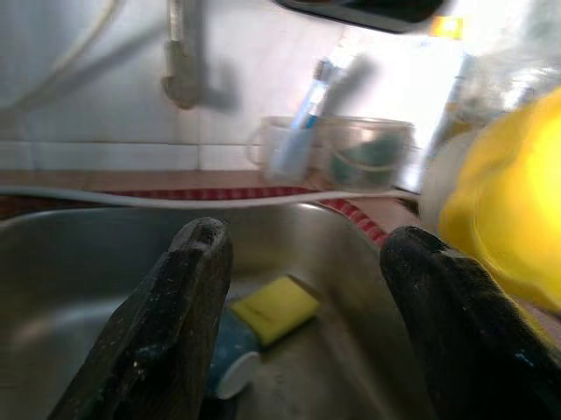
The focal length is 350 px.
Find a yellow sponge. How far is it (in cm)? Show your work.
Position in the image: (279, 306)
Edges: (263, 287), (291, 330)
Span in pixels = √((291 − 263)² + (330 − 287)²) = 51 px
True span ≈ 6.9 cm
Distance = focal length × true span ÷ span in pixels = 350 × 6.9 ÷ 51 = 47.4 cm
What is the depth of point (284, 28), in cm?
44.1
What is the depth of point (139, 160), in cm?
45.2
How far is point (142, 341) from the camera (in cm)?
5.7
